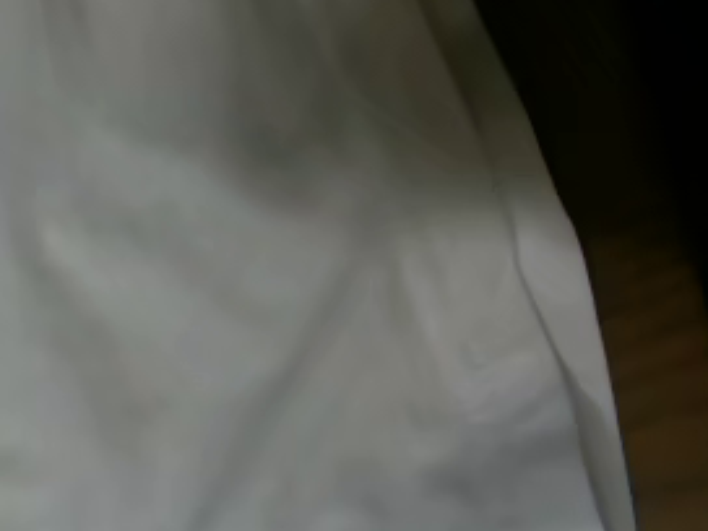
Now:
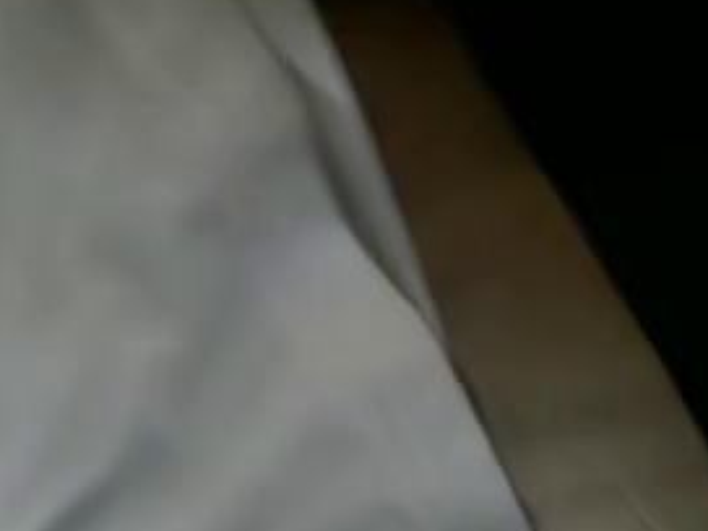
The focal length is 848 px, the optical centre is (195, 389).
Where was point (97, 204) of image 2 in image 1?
[357, 444]
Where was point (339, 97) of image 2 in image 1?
[606, 412]
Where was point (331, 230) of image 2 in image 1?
[570, 519]
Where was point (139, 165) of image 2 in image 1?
[406, 422]
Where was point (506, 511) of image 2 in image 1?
out of view
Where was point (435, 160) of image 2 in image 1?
[681, 483]
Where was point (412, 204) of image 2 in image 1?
[649, 514]
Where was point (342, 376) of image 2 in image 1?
out of view
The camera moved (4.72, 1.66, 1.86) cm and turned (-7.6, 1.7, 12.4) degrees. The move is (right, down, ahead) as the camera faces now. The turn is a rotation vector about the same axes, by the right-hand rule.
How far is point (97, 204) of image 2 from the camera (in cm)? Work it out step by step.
Match in image 1: (357, 444)
Lens distortion: small
With the camera's turn undone = (357, 444) rotated by (7.6, -1.7, -12.4) degrees = (328, 299)
Parallax in x = 328 − 97 = 231 px
Pixels from centre = 328 − 195 = 133 px
Depth = (focal length × move right − pixels from centre × move ahead) / parallax = (848 × 4.72 − 133 × 1.86) / 231 = (4002.56 − 247.38) / 231 = 3755.18 / 231 = 16.3 cm
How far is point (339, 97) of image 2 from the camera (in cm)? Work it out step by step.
Match in image 1: (606, 412)
Lens distortion: small
With the camera's turn undone = (606, 412) rotated by (7.6, -1.7, -12.4) degrees = (563, 214)
Parallax in x = 563 − 339 = 224 px
Pixels from centre = 563 − 195 = 368 px
Depth = (focal length × move right − pixels from centre × move ahead) / parallax = (848 × 4.72 − 368 × 1.86) / 224 = (4002.56 − 684.48) / 224 = 3318.08 / 224 = 14.8 cm
